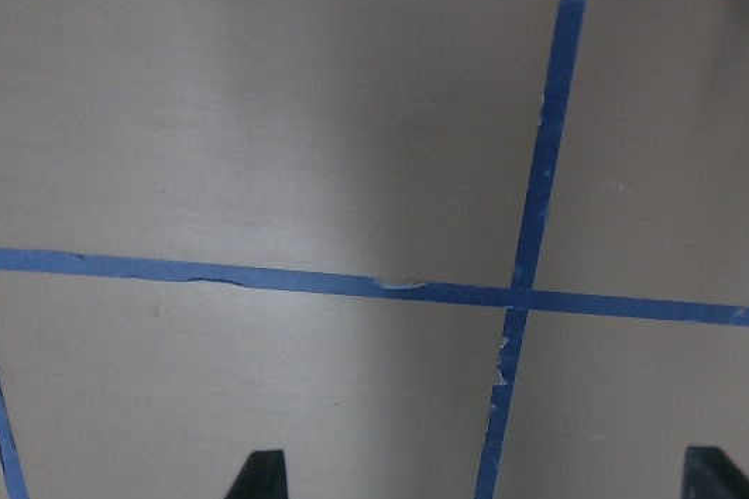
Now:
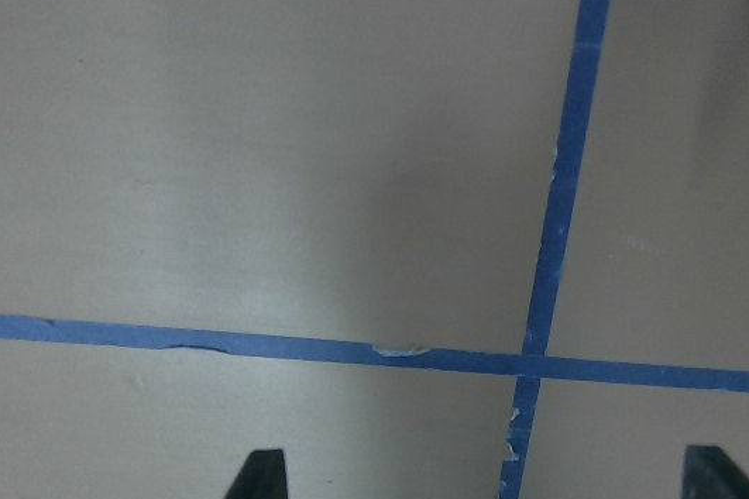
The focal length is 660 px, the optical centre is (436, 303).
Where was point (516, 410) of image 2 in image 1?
[506, 339]
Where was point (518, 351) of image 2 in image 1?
[507, 285]
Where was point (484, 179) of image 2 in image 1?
[477, 125]
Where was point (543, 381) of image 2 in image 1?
[530, 312]
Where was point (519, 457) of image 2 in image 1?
[508, 382]
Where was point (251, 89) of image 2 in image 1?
[263, 39]
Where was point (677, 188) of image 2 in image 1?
[654, 133]
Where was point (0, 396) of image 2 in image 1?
[35, 325]
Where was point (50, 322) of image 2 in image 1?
[80, 256]
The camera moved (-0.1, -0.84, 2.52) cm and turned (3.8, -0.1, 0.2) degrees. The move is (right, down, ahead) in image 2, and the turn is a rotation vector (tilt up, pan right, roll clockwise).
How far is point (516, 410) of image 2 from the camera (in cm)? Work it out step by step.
Same point in image 1: (506, 339)
Lens distortion: small
Without the rotation = (506, 339) rotated by (-3.8, 0.1, -0.2) degrees = (508, 383)
Disparity in y = 383 - 410 = -27 px
Pixels from centre = 383 - 303 = 80 px
Depth = (focal length · move down - pixels from centre · move ahead) / disparity = (660 · (-0.84) - 80 · 2.52) / (-27) = (-554.4 - 201.6) / (-27) = -756 / (-27) = 28.0 cm
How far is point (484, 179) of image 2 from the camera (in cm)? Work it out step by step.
Same point in image 1: (477, 125)
Lens distortion: small
Without the rotation = (477, 125) rotated by (-3.8, 0.1, -0.2) degrees = (477, 171)
Disparity in y = 171 - 179 = -8 px, too small to triangulate
Depth ≈ 23.6 cm
